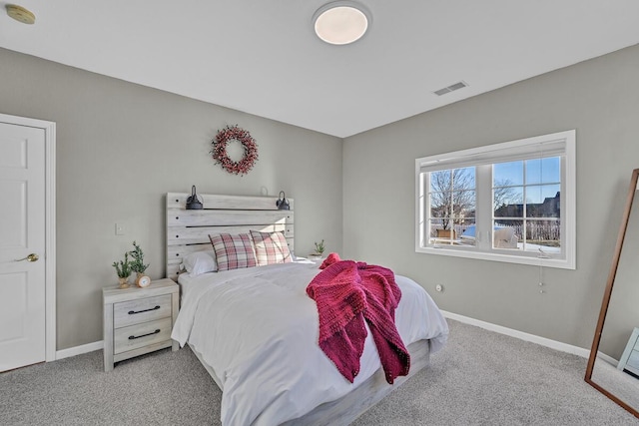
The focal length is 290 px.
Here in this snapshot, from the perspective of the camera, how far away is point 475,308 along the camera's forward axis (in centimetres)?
328

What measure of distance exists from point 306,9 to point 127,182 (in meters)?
2.30

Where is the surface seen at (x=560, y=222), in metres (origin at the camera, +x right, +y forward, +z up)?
(2.32, 2.78, -0.10)

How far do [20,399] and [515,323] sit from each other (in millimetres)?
4197

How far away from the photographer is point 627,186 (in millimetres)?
2365

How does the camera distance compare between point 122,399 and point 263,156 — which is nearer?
point 122,399

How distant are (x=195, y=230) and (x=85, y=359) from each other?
144 cm

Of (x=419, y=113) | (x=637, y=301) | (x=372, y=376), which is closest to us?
(x=372, y=376)

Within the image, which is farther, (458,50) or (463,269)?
(463,269)

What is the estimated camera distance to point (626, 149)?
238 cm

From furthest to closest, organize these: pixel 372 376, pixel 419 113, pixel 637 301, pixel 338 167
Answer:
pixel 338 167
pixel 419 113
pixel 637 301
pixel 372 376

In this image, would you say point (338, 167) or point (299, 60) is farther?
point (338, 167)

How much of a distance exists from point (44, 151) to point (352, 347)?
297cm

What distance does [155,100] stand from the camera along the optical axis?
3.03 m

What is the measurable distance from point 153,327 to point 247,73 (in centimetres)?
245

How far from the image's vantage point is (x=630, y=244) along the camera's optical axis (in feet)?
7.49

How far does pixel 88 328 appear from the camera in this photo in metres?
2.66

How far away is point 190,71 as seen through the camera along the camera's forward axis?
104 inches

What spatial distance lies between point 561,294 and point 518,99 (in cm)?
195

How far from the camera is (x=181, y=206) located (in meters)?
3.10

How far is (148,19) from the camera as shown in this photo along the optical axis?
6.47 ft

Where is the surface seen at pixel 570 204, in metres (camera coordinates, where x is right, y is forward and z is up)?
(2.30, 2.64, 0.08)

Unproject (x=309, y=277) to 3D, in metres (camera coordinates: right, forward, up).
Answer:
(-0.09, 2.44, -0.55)
